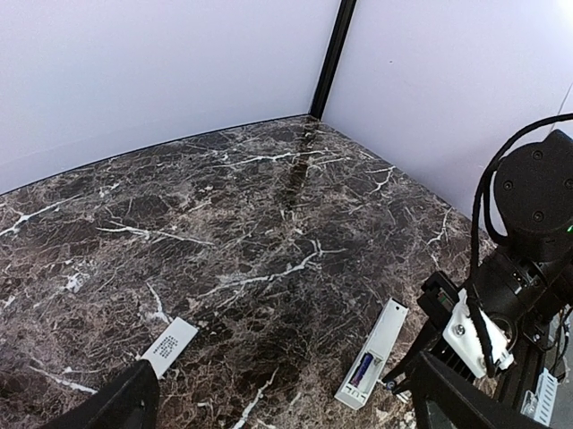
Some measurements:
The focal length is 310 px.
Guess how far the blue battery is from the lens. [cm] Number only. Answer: 30.0
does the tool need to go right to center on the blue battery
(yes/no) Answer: Yes
